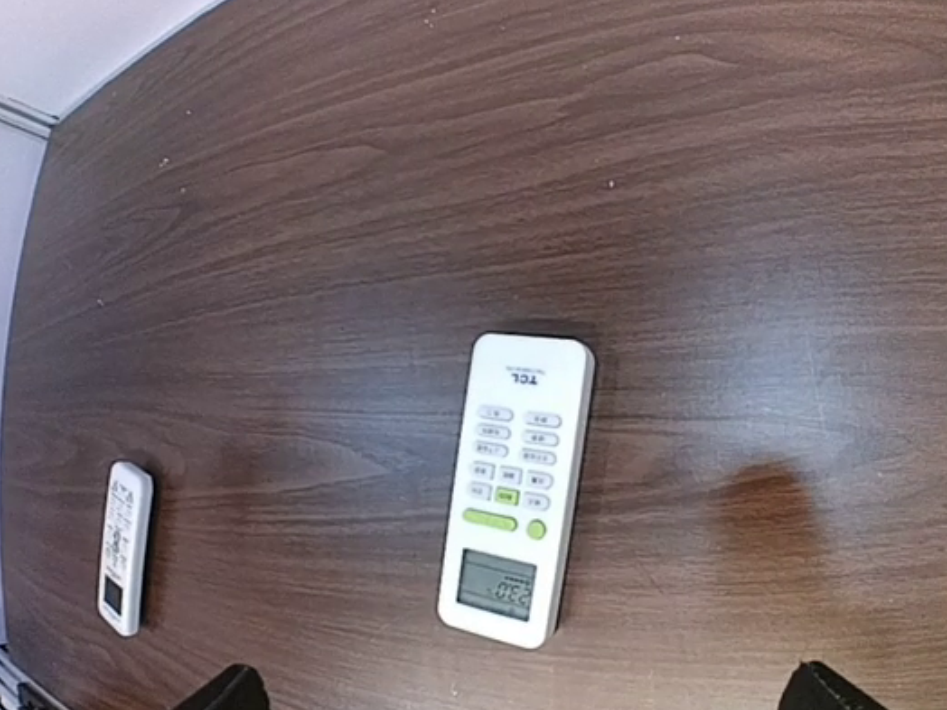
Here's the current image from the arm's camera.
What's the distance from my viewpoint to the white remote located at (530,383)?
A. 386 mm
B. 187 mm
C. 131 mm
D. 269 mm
D
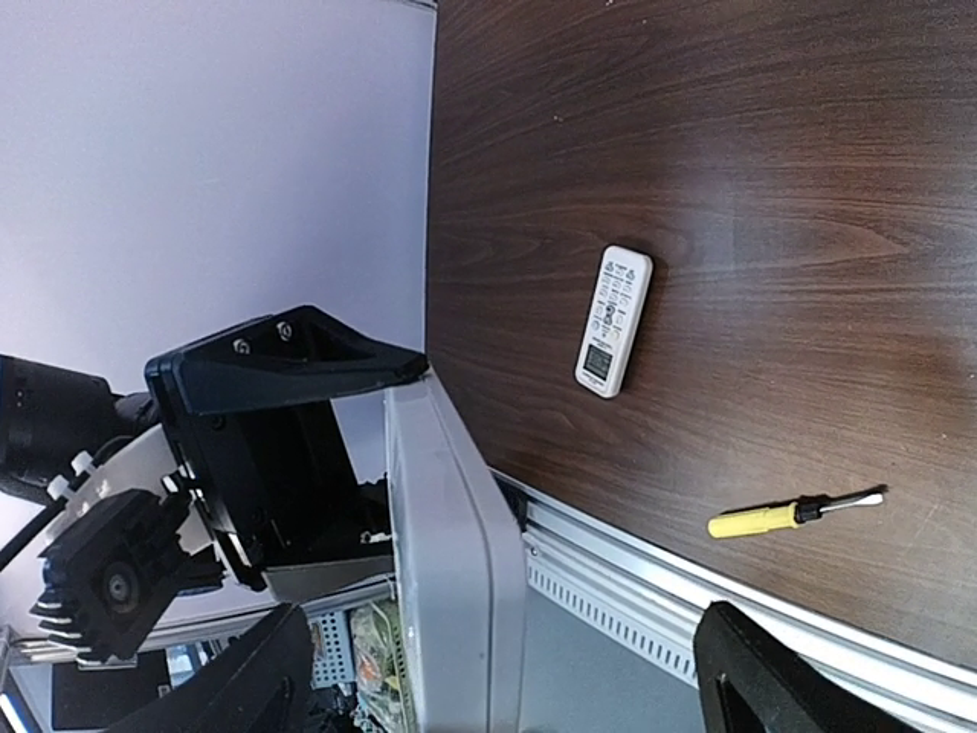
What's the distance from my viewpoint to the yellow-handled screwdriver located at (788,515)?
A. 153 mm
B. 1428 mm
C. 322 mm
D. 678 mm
C
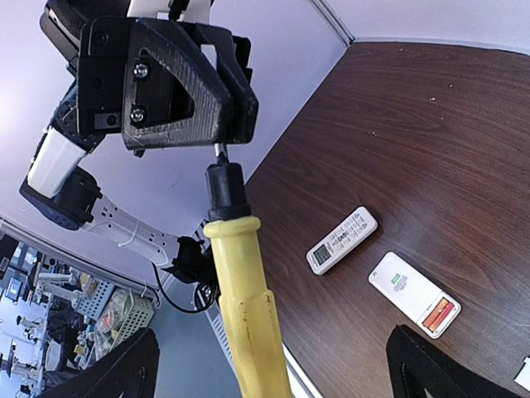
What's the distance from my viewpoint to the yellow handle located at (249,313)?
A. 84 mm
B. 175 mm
A
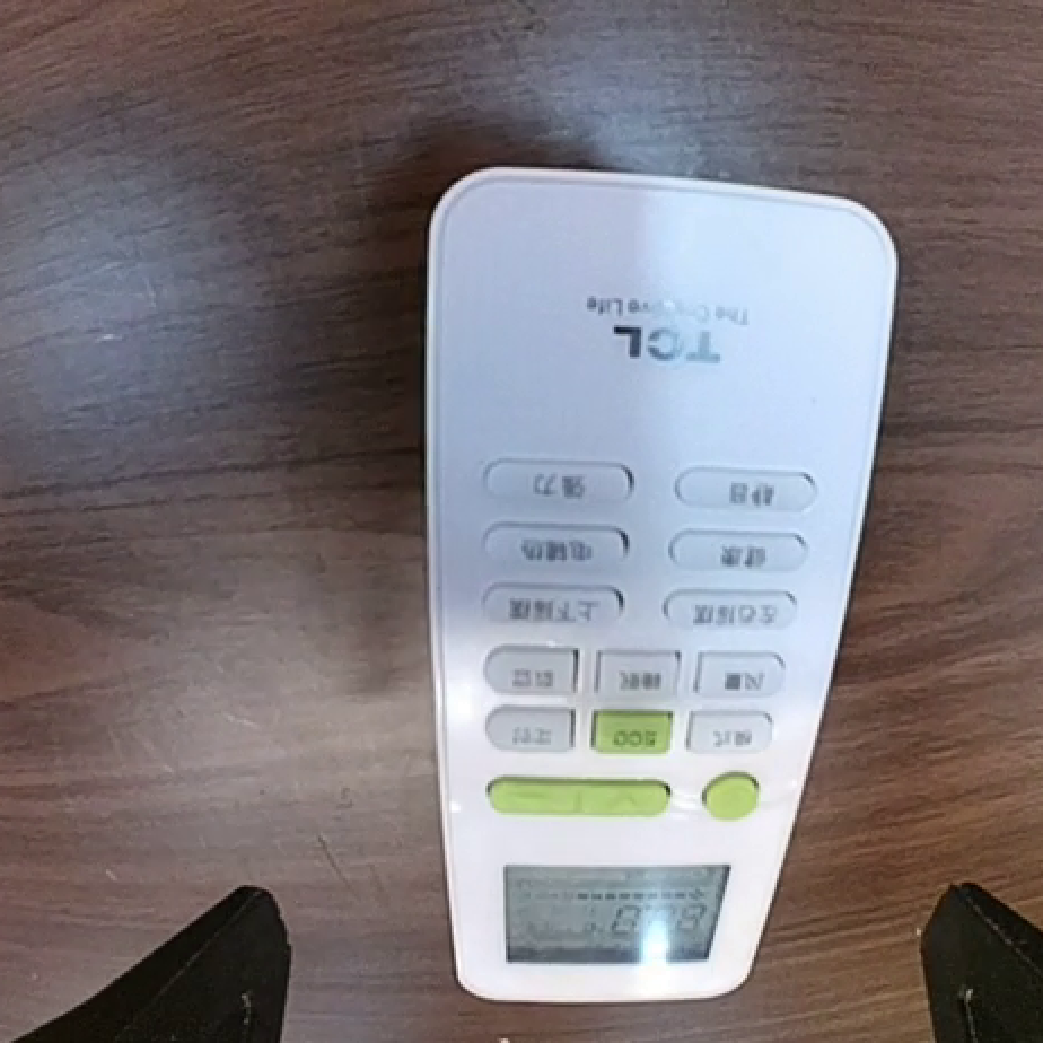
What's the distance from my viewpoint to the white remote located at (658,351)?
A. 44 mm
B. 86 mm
B
